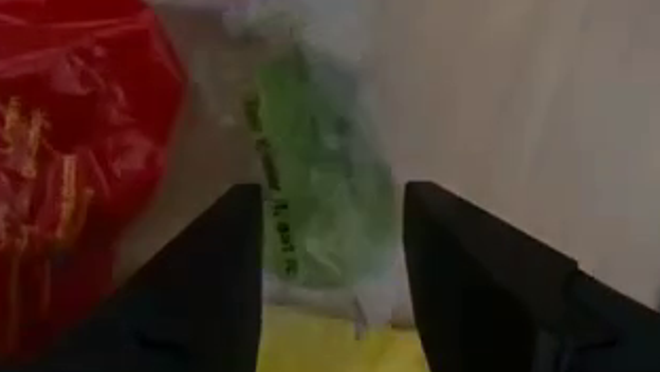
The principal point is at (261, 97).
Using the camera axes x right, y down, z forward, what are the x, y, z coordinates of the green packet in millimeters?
(11, 13, 116)
